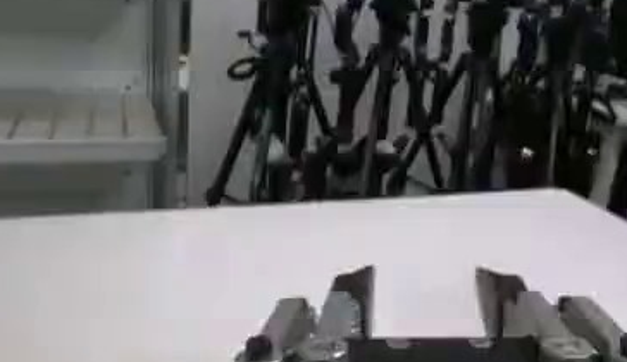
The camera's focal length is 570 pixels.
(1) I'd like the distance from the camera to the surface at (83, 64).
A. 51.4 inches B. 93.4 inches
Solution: A. 51.4 inches
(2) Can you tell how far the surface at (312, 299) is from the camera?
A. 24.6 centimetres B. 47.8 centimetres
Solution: B. 47.8 centimetres
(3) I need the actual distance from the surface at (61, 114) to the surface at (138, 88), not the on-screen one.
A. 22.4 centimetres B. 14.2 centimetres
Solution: A. 22.4 centimetres
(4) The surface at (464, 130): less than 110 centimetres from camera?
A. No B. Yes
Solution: A. No
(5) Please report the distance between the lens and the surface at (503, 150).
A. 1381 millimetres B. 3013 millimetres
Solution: A. 1381 millimetres
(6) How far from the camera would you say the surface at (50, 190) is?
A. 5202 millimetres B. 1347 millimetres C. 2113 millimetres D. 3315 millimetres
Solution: B. 1347 millimetres
